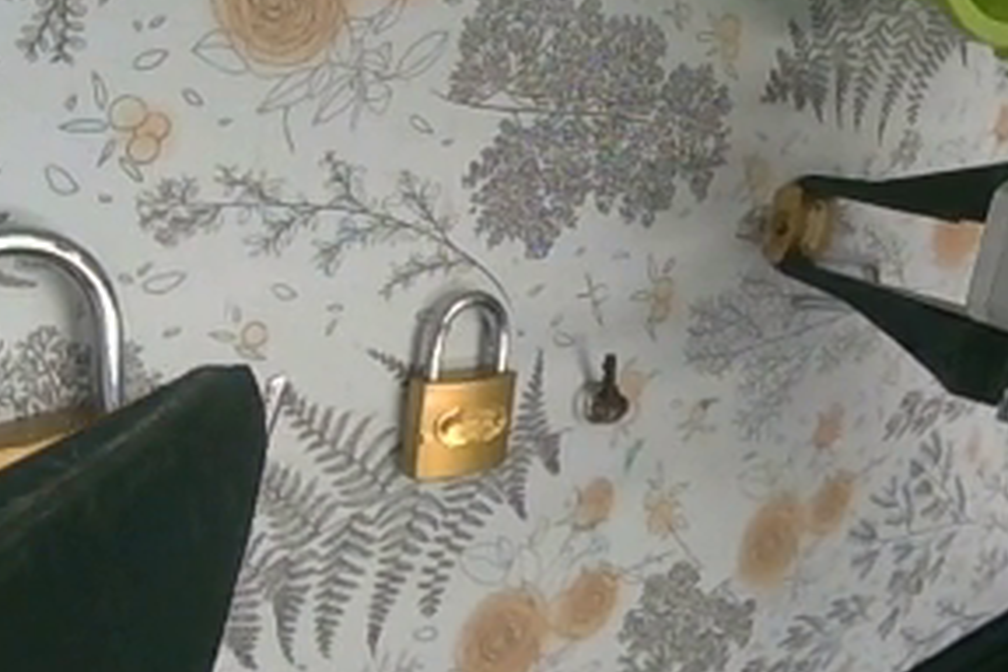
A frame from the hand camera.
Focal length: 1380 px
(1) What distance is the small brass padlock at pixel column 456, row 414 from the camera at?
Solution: around 421mm
